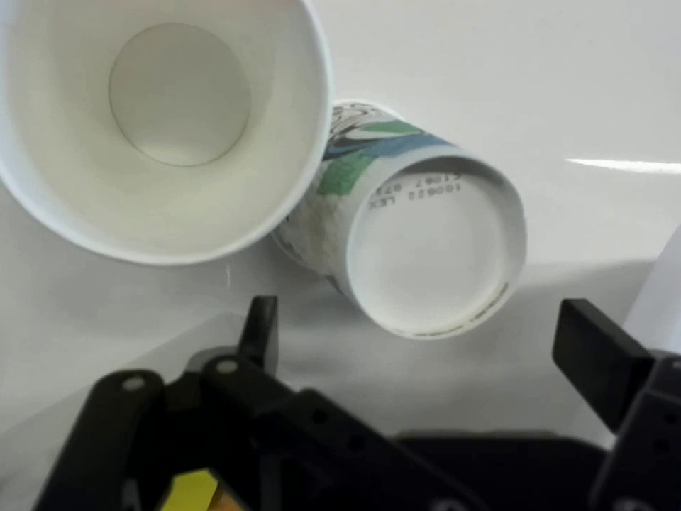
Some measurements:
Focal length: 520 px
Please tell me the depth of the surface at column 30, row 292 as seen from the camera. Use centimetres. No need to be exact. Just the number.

25

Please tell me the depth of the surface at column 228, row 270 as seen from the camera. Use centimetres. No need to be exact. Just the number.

27

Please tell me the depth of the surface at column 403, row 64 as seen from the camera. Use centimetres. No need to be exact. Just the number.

26

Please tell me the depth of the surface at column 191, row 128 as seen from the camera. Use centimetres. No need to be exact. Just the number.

24

